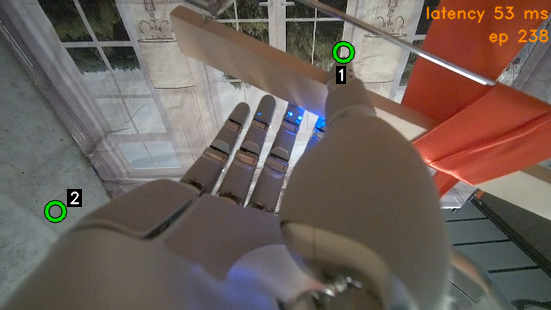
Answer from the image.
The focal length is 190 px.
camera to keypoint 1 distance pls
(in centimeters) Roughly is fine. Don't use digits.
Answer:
fifty-one centimetres
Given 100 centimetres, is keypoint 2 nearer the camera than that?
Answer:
yes
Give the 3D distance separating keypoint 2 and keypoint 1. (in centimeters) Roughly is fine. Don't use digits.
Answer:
ninety-seven centimetres
